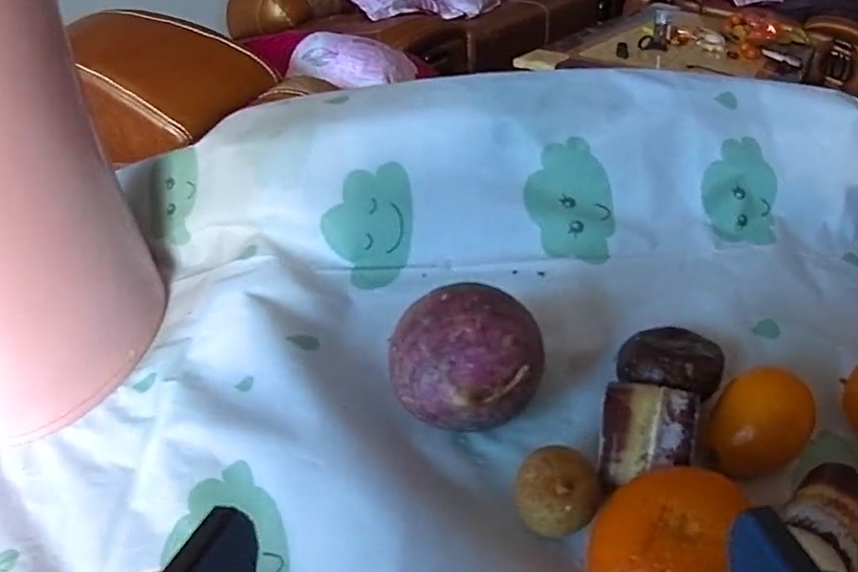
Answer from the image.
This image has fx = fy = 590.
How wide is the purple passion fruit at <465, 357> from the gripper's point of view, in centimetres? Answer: I'd estimate 5.0 centimetres.
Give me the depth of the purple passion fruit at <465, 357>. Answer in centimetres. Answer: 17.3 centimetres from the camera.
